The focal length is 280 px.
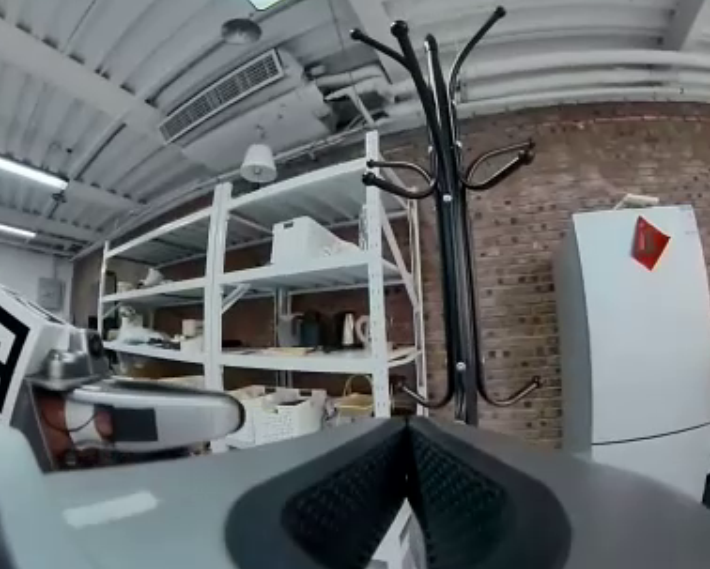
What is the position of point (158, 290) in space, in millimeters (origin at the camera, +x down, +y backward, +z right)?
(42, -1759, -1309)

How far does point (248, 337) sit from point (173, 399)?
6.944 feet

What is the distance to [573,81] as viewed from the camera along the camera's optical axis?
3.492ft

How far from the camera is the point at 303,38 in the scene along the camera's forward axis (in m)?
1.41

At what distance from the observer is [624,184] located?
109.2 cm

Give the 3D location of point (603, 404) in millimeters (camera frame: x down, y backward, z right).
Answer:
(415, -675, 804)

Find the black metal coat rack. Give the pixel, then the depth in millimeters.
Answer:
(451, 216), 384 millimeters

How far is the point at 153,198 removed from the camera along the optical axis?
3.46 meters

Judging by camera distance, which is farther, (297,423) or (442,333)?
(442,333)

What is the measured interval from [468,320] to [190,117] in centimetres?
226.4

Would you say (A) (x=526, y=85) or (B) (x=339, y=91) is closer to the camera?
(A) (x=526, y=85)

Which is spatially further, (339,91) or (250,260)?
(250,260)

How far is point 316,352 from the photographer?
4.415 ft

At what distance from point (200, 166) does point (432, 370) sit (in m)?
2.90

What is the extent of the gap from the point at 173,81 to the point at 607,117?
9.681 ft

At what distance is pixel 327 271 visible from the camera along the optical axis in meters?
1.24

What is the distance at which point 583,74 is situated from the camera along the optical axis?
101.4cm

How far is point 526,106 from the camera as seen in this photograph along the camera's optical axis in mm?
1392
